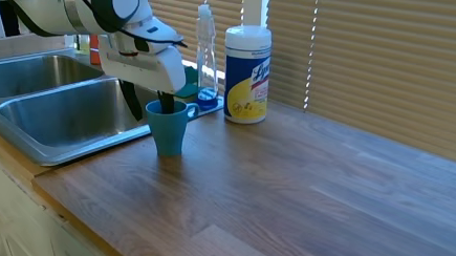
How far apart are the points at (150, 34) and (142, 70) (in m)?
0.080
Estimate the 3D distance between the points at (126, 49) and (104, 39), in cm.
10.0
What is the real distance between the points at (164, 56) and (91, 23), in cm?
13.6
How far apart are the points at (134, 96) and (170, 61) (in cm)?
16.8
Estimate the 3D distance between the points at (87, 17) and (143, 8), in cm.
12.7
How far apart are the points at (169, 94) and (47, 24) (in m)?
0.236
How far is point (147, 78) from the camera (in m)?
0.746
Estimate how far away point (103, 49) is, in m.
0.781
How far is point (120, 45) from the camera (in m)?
0.703
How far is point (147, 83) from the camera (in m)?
0.754
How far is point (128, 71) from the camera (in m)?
0.771
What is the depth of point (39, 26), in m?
0.624
